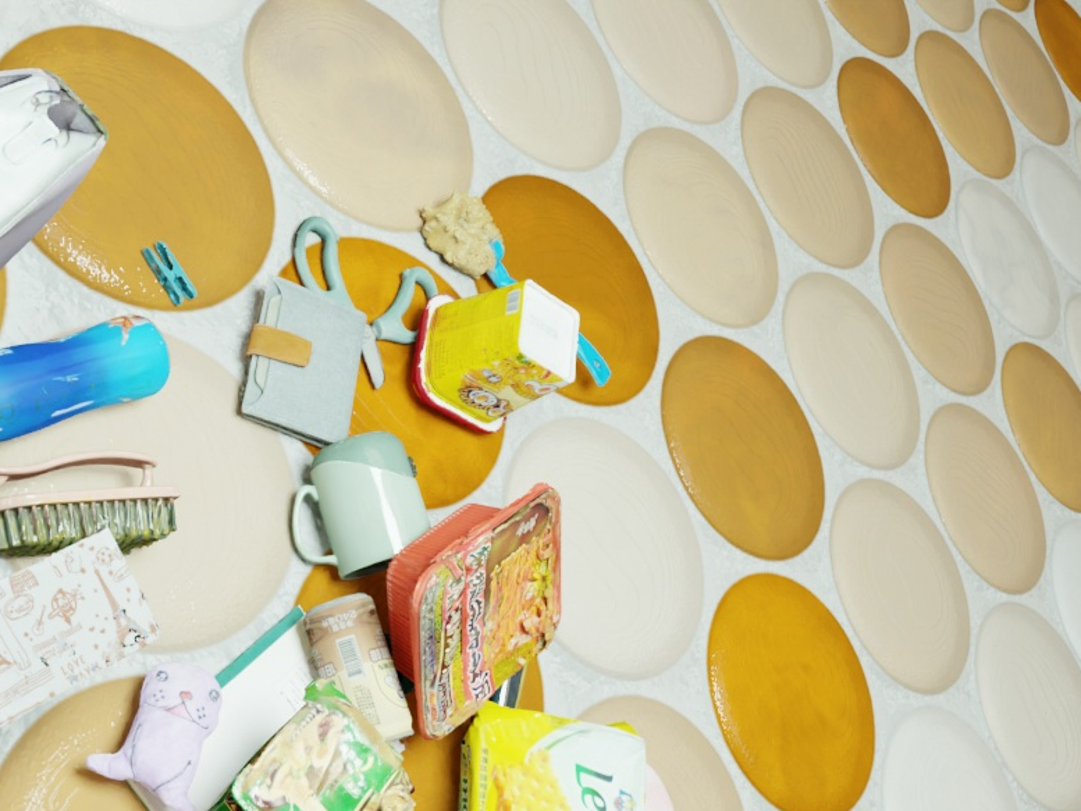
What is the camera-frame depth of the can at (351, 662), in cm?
99.8
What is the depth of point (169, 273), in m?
1.049
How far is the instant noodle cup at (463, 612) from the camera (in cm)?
101.9
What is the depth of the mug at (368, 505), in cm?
105.5
